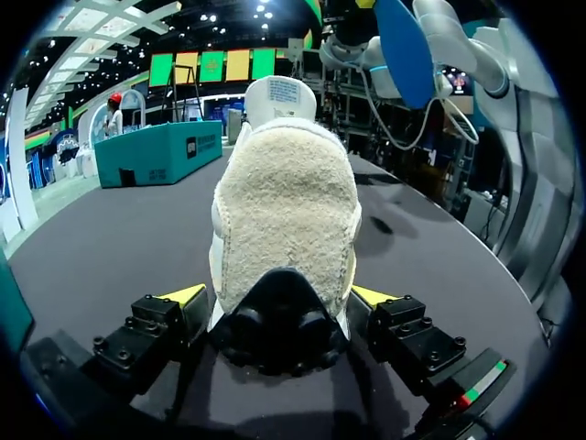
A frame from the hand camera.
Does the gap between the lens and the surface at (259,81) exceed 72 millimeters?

Yep

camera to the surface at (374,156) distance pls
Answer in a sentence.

The z-distance from the camera to the surface at (374,156) is 2397 millimeters.

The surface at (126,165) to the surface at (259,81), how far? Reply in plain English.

Straight-line distance, the surface at (126,165) to the surface at (259,81): 425 millimeters.

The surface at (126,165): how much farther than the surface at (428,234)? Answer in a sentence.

The range offset of the surface at (126,165) beyond the surface at (428,234) is 108 millimeters.

